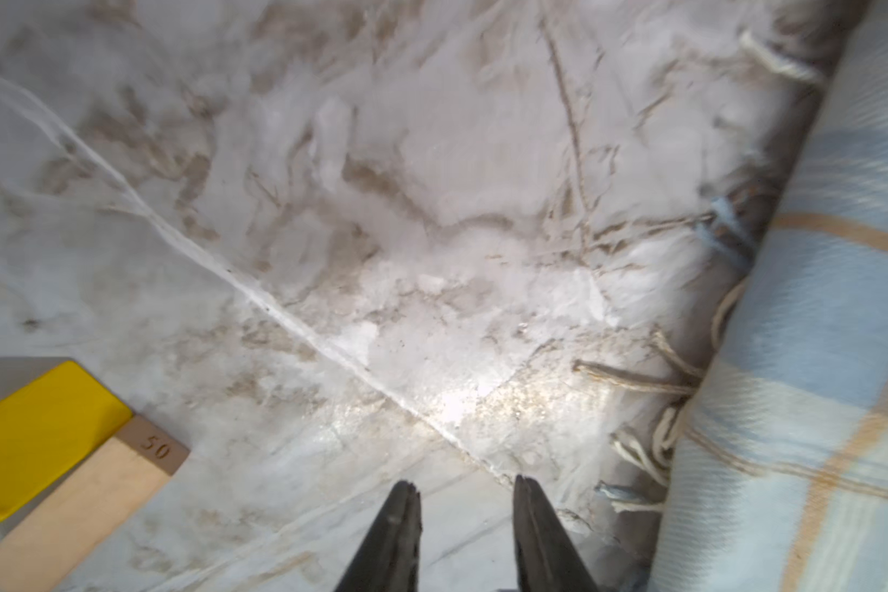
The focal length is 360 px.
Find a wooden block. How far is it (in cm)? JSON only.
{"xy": [115, 480], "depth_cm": 13.3}
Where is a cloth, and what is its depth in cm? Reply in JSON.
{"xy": [832, 496], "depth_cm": 15.4}
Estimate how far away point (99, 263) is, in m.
0.126
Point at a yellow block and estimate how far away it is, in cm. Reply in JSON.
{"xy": [39, 430], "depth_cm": 12.5}
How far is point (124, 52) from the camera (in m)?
0.115
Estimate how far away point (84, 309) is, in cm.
12.9
